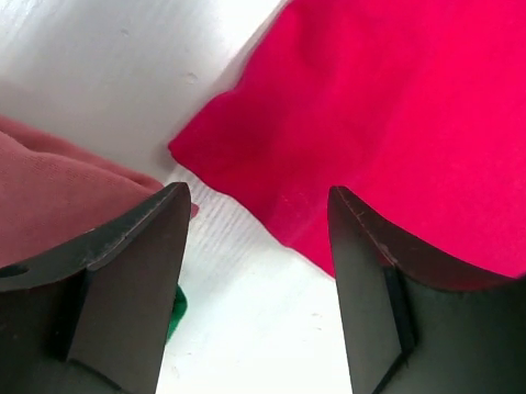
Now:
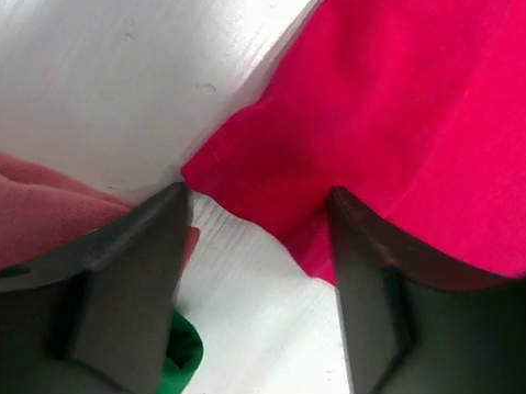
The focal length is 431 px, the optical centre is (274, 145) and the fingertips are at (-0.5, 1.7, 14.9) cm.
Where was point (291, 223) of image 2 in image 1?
[264, 196]
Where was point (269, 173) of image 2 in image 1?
[244, 151]
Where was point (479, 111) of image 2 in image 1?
[429, 102]
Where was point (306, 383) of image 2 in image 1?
[284, 347]
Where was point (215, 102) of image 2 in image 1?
[197, 89]
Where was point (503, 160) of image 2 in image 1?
[455, 147]
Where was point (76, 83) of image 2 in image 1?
[81, 70]
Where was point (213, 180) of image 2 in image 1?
[196, 157]
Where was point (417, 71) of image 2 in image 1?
[370, 65]
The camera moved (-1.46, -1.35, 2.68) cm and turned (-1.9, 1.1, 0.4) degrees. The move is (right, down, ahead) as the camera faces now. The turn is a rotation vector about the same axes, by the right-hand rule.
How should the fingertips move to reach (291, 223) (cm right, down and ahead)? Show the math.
In image 1: (264, 196)
Lens distortion: small
With the camera's turn undone = (264, 196) rotated by (1.9, -1.1, -0.4) degrees = (256, 182)
Parallax in y = 182 - 223 = -41 px
Pixels from centre = 182 - 145 = 37 px
Depth = (focal length * move down - pixels from centre * move ahead) / parallax = (431 * (-1.35) - 37 * 2.68) / (-41) = (-581.85 - 99.16) / (-41) = -681.01 / (-41) = 16.6 cm
Right of the camera = (x - centre x) * depth / focal length = (291 - 274) * 16.6 / 431 = 0.7 cm
Down from the camera = (y - centre y) * depth / focal length = (223 - 145) * 16.6 / 431 = 3.0 cm
From the fingertips = (right, down, depth) - fingertips = (0.7, 3.0, 16.6) - (-0.5, 1.7, 14.9) = (1.2, 1.3, 1.7) cm
Between the fingers? no
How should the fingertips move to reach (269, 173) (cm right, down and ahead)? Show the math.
In image 1: (244, 151)
Lens distortion: small
With the camera's turn undone = (244, 151) rotated by (1.9, -1.1, -0.4) degrees = (236, 137)
Parallax in y = 137 - 173 = -36 px
Pixels from centre = 137 - 145 = -8 px
Depth = (focal length * move down - pixels from centre * move ahead) / parallax = (431 * (-1.35) - (-8) * 2.68) / (-36) = (-581.85 - (-21.44)) / (-36) = -560.41 / (-36) = 15.6 cm
Right of the camera = (x - centre x) * depth / focal length = (269 - 274) * 15.6 / 431 = -0.2 cm
Down from the camera = (y - centre y) * depth / focal length = (173 - 145) * 15.6 / 431 = 1.0 cm
From the fingertips = (right, down, depth) - fingertips = (-0.2, 1.0, 15.6) - (-0.5, 1.7, 14.9) = (0.3, -0.7, 0.7) cm
Between the fingers? maybe
